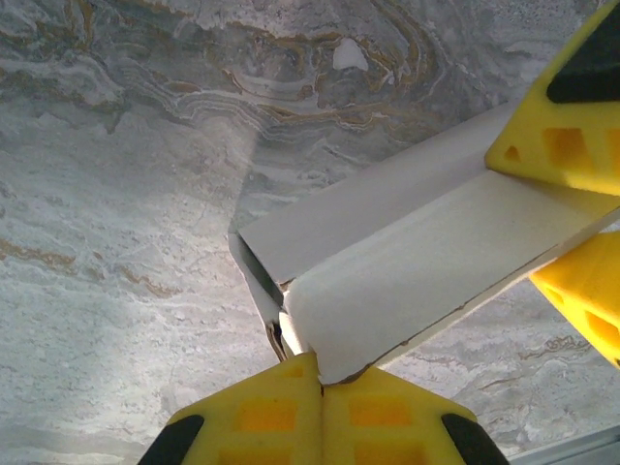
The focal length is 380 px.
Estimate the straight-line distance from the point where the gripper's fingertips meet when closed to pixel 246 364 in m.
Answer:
0.14

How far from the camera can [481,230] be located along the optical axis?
0.311ft

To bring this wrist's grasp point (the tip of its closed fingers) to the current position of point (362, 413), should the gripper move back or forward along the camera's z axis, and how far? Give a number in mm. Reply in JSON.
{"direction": "back", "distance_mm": 25}

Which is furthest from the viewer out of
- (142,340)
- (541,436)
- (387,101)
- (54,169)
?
(541,436)

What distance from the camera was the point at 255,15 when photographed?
0.20m

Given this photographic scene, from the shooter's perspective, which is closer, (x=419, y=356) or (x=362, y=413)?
(x=362, y=413)

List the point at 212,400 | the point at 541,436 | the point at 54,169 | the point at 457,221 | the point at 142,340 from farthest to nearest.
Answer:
the point at 541,436
the point at 142,340
the point at 54,169
the point at 457,221
the point at 212,400

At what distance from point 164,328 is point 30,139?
0.11m

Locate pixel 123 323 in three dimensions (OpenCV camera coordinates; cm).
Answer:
(-10.2, 4.8, 20.2)

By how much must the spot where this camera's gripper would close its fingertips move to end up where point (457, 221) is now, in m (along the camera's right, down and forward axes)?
(0.036, -0.038, 0.006)

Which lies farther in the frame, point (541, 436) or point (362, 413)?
point (541, 436)

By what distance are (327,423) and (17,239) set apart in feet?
0.63

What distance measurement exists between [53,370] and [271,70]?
0.642ft

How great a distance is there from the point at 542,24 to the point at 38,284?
34.0 cm

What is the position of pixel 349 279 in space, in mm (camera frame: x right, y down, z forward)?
(9, 12, 95)

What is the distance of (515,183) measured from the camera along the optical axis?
10.2 cm

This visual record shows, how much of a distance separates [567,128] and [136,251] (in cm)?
19.3

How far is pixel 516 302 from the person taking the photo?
0.28 metres

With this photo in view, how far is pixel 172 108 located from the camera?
0.639 feet

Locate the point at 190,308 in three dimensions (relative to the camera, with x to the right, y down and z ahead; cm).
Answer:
(-6.9, 4.2, 21.1)

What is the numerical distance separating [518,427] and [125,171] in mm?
330

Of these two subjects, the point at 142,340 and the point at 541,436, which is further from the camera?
the point at 541,436

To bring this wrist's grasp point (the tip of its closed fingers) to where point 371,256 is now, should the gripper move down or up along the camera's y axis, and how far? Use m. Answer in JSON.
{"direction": "up", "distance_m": 0.029}

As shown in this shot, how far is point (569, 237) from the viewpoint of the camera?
0.285 ft

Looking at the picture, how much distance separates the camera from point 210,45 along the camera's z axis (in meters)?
0.20

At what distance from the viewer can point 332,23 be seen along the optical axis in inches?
8.34

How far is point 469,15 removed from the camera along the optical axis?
235 millimetres
